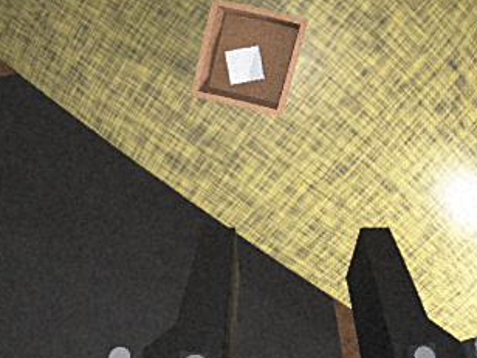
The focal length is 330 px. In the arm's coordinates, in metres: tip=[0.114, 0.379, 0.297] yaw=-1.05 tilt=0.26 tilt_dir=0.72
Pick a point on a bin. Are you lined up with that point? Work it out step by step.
Bin: at (243, 36)
Going straight down, the gripper lands at: (285, 110)
Gap right in the picture ≈ -0.044 m
Gap up in the picture ≈ 0.080 m
Picture right, in the arm's axes = (cos(yaw), sin(yaw)) = (cos(-1.05), sin(-1.05)) = (0.498, -0.867)
Picture up, in the arm's axes = (-sin(yaw), cos(yaw)) = (0.867, 0.498)
Move = gap right × picture right + gap up × picture up = -0.044 × (0.498, -0.867) + 0.080 × (0.867, 0.498) = (0.047, 0.078) m
Goal = tip + move = (0.114, 0.379) + (0.047, 0.078) = (0.161, 0.457) m
Length of the move = √(0.047² + 0.078²) = 0.091 m
Lined up (within 0.02 m)? 0.091 ≥ 0.02, so no
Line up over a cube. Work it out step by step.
Cube: at (245, 64)
Going straight down, the gripper lands at: (285, 110)
Gap right in the picture ≈ -0.039 m
Gap up in the picture ≈ 0.050 m
Picture right, in the arm's axes = (cos(yaw), sin(yaw)) = (cos(-1.05), sin(-1.05)) = (0.498, -0.867)
Picture up, in the arm's axes = (-sin(yaw), cos(yaw)) = (0.867, 0.498)
Move = gap right × picture right + gap up × picture up = -0.039 × (0.498, -0.867) + 0.050 × (0.867, 0.498) = (0.024, 0.059) m
Goal = tip + move = (0.114, 0.379) + (0.024, 0.059) = (0.138, 0.438) m
Length of the move = √(0.024² + 0.059²) = 0.064 m
Lined up before moving (within 0.02 m)? 0.064 ≥ 0.02, so no
